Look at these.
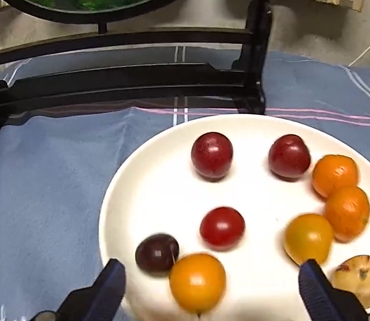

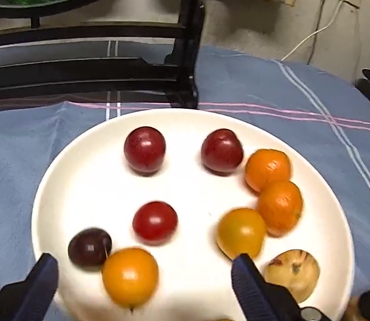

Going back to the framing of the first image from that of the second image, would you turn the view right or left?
Left.
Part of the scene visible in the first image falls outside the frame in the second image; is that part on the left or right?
Left.
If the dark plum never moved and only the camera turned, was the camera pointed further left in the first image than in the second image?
Yes.
